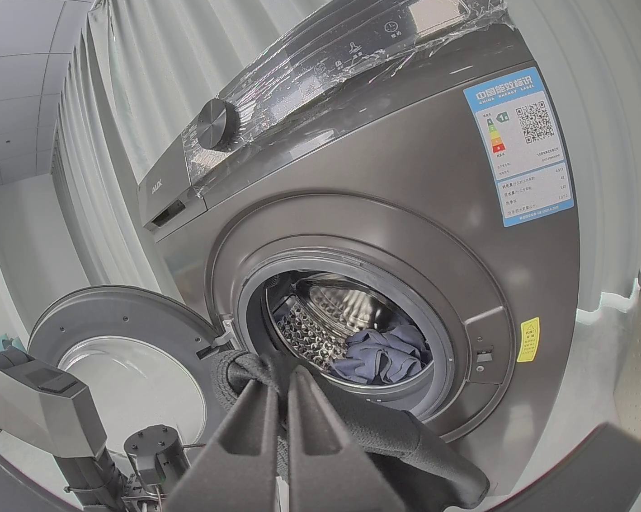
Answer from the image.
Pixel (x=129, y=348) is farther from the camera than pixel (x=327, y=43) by 14.5 centimeters.
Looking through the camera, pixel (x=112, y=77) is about 86.6 centimeters away.
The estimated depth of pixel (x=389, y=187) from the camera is 19.3 centimeters.
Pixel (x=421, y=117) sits 15.9 centimeters from the camera.
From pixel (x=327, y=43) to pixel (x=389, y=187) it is 13.5 centimeters.
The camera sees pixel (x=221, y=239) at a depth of 30.8 centimeters.
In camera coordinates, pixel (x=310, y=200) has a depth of 23.6 centimeters.
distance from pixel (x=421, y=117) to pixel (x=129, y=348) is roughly 49.6 centimeters
